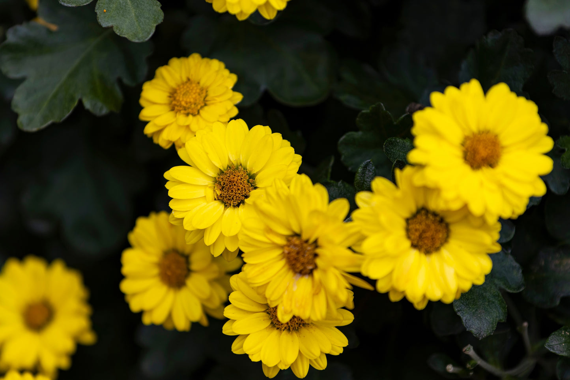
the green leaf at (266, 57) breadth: 0.04 meters
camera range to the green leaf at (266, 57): 0.31 meters
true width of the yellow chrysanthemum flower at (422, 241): 0.05 meters
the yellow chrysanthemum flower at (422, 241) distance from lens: 0.22 meters
